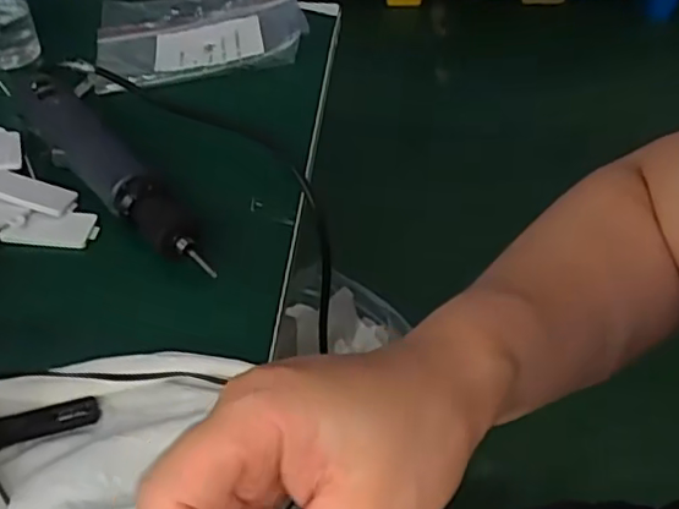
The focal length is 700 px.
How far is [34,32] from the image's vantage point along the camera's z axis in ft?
2.147

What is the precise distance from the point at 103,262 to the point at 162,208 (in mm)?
52

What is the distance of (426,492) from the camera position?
0.218 m

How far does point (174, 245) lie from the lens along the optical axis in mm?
443

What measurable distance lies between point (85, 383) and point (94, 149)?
0.184 m

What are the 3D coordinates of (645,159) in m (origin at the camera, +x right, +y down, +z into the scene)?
(0.159, -0.049, 0.372)

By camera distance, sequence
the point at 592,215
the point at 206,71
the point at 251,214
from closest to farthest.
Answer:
the point at 592,215
the point at 251,214
the point at 206,71

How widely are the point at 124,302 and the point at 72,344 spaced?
40 mm

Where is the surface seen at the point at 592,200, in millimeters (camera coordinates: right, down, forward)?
(125, -27, 352)

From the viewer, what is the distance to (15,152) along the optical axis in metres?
0.523

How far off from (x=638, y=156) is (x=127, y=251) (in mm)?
308

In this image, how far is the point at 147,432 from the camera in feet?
1.161

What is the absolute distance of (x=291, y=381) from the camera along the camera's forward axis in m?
0.211

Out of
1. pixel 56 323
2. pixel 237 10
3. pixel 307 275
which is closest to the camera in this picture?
pixel 56 323

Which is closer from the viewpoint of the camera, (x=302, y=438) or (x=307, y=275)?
(x=302, y=438)

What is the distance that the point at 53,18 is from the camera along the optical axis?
2.139 feet

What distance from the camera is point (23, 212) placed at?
0.474m

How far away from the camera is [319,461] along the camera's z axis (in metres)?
0.208

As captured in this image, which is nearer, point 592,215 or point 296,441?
point 296,441

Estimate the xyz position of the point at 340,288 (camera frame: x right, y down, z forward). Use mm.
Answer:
(1, 45, 932)

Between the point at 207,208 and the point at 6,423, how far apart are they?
188 millimetres

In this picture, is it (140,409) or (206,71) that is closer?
(140,409)

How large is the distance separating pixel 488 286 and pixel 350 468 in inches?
4.47
